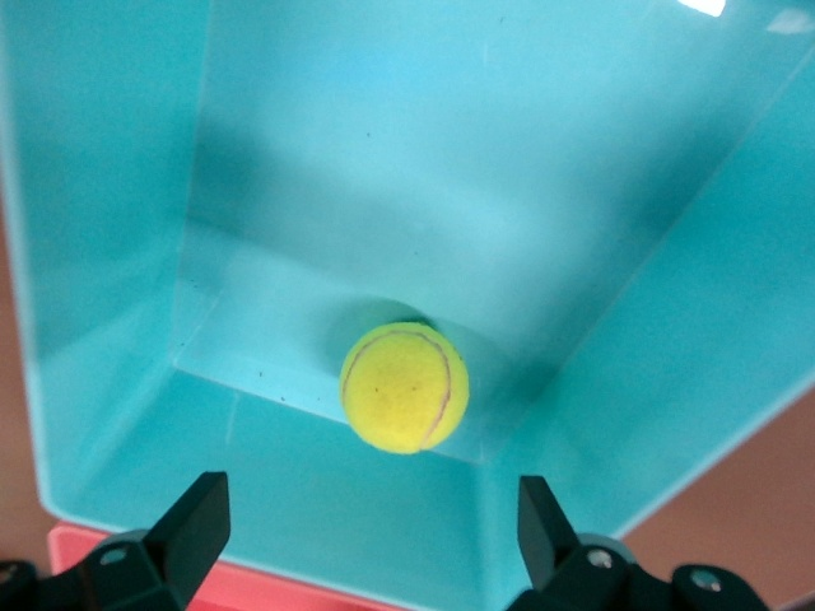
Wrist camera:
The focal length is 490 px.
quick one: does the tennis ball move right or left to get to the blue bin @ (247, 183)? left
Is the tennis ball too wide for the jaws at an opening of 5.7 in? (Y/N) N
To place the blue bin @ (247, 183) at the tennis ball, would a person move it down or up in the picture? down
